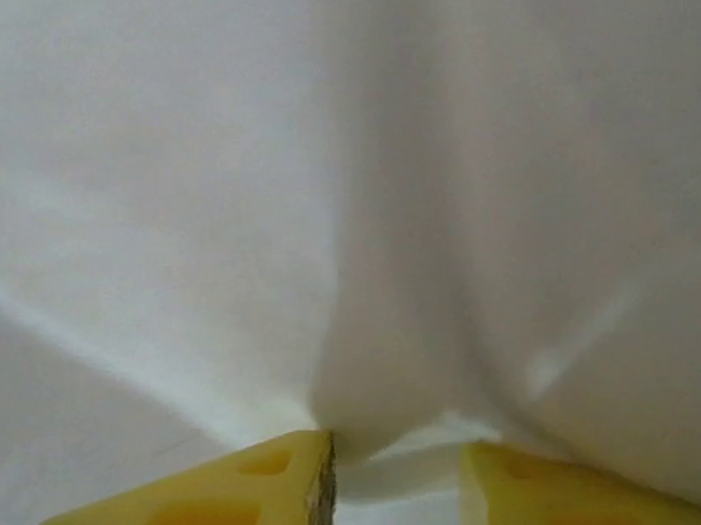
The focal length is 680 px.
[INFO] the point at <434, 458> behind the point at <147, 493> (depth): 2.9 cm
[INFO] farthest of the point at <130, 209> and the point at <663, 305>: the point at <130, 209>
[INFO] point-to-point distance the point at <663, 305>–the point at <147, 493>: 6.1 cm
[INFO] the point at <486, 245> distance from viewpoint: 8.5 cm
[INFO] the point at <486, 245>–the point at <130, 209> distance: 6.5 cm
